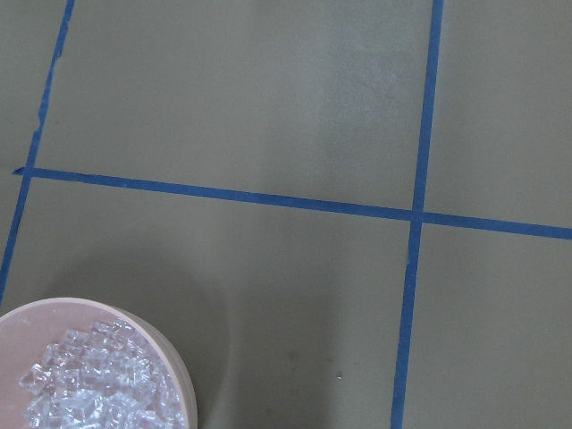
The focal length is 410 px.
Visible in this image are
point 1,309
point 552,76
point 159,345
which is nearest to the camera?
point 159,345

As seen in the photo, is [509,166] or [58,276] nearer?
[509,166]

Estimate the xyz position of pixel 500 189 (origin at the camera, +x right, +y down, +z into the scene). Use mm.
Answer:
(196, -21, 380)

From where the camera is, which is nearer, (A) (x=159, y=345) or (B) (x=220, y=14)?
(A) (x=159, y=345)

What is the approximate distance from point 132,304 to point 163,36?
0.29 meters

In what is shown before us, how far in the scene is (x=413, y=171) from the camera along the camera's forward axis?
0.39 m

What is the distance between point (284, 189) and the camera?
0.41 metres

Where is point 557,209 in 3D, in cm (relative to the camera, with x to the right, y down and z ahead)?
(24.3, -0.3, 37.1)

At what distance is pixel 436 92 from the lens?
1.320 ft

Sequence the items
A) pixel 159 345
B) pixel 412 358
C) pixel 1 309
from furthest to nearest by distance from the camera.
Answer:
1. pixel 1 309
2. pixel 412 358
3. pixel 159 345

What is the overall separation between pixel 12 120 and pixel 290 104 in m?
0.31

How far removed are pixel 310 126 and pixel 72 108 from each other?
0.853 feet

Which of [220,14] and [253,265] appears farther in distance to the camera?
[220,14]

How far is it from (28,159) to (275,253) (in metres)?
0.29

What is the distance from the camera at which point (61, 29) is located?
46.7 cm

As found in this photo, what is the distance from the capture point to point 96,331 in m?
0.37

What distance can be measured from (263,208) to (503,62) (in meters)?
0.27

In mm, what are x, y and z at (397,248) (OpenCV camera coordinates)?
(102, 33, 382)

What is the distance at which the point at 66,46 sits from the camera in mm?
463

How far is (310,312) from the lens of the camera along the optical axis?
0.38 m

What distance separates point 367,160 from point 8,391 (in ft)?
1.26

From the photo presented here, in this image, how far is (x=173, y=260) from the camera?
0.41m

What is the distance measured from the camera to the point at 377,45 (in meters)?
0.42
